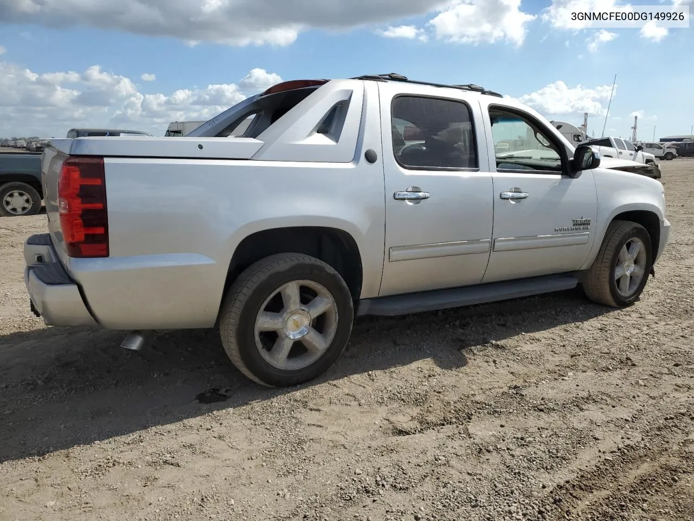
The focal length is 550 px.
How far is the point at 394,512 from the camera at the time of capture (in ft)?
7.45

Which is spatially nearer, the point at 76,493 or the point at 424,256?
the point at 76,493

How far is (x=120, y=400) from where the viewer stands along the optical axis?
328cm

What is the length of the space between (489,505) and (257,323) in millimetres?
1574

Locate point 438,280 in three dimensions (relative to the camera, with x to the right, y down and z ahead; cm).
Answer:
(65, 14, 391)

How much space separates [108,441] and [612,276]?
4.13 metres

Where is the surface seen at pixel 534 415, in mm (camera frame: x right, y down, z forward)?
(1034, 855, 3045)

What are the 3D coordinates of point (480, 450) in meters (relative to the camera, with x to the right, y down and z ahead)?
(0.65, 0.93, 2.70)

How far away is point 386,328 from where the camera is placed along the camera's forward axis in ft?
14.6

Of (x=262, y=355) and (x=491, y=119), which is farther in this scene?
(x=491, y=119)

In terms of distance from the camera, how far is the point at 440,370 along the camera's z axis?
370 centimetres

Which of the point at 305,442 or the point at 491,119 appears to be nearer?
the point at 305,442

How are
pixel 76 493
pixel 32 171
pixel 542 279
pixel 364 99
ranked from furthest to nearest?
pixel 32 171, pixel 542 279, pixel 364 99, pixel 76 493

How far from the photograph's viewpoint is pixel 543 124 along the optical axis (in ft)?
14.7

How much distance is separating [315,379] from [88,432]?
1.33 meters

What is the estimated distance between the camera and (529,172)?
166 inches

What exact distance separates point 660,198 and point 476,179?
2374mm

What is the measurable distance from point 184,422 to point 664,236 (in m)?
4.59

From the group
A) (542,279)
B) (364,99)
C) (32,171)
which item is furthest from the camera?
(32,171)

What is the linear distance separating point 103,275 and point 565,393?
269 cm

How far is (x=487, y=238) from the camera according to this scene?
156 inches

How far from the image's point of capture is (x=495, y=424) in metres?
2.96

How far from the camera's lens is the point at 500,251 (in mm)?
4059
